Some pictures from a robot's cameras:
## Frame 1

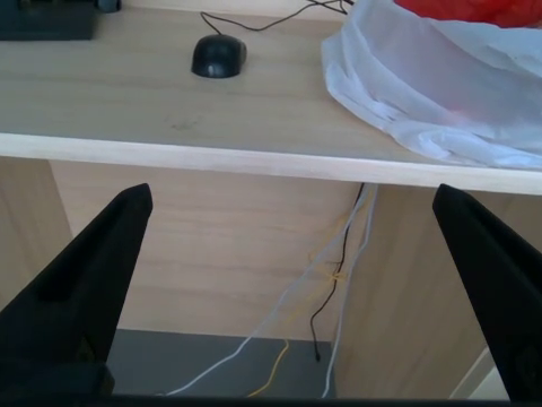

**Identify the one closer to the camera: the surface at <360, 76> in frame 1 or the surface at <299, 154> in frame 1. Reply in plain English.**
The surface at <299, 154> in frame 1, by the look of it.

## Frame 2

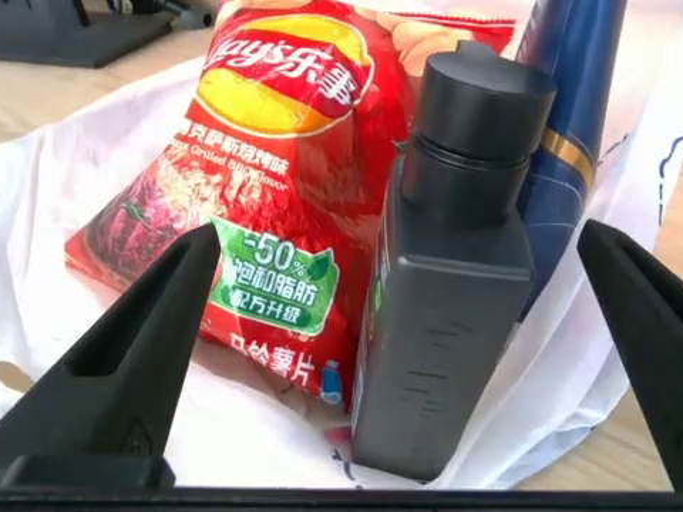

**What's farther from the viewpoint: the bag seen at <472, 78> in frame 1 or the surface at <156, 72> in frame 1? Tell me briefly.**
The surface at <156, 72> in frame 1 is more distant.

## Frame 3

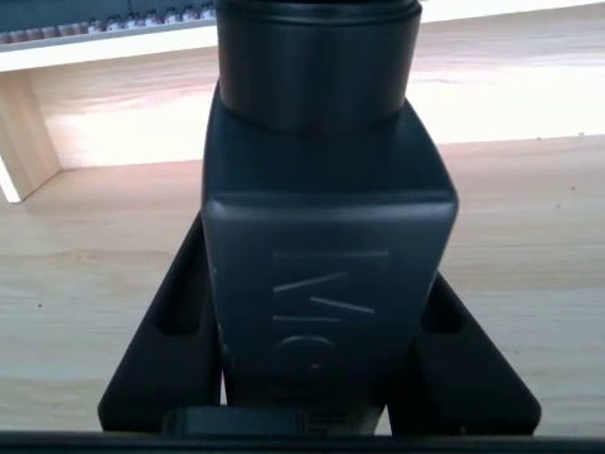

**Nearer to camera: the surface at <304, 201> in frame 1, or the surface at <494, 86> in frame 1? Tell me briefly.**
the surface at <494, 86> in frame 1

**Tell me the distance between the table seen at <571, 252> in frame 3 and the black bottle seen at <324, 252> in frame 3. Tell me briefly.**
Just about 0.352 m.

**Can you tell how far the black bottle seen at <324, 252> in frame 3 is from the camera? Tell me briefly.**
About 0.061 m from the camera.

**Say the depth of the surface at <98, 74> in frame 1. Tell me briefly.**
It's about 0.366 m away.

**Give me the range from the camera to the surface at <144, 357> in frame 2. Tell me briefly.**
I'd estimate 0.081 m.

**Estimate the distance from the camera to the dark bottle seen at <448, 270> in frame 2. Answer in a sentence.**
The dark bottle seen at <448, 270> in frame 2 sits about 0.100 m away.

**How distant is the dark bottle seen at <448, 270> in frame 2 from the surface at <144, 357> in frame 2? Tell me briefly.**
It comes to 0.062 m.

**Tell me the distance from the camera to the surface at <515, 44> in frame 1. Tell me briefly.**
Close to 0.195 m.

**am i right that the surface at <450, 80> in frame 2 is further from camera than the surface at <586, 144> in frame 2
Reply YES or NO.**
NO

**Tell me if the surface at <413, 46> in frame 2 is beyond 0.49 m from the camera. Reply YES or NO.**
NO

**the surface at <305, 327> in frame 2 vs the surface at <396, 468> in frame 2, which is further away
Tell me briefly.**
The surface at <305, 327> in frame 2 is the farther one.

